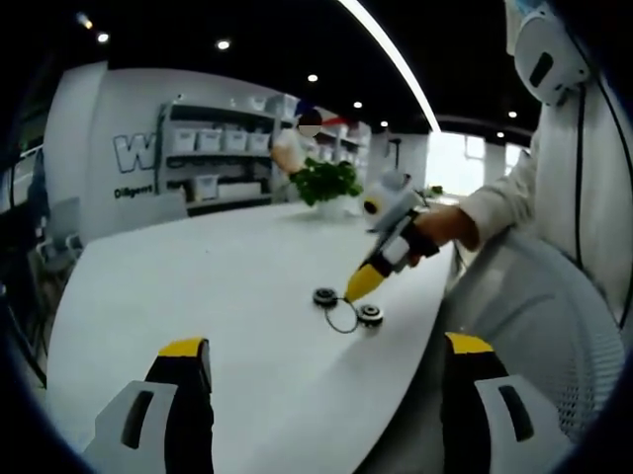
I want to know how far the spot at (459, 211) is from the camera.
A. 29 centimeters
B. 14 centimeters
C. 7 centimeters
A.
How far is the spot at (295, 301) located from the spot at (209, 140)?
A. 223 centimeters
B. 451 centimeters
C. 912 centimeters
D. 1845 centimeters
A.
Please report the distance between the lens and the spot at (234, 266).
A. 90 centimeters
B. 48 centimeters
B.
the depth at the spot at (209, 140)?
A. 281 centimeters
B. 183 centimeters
B.
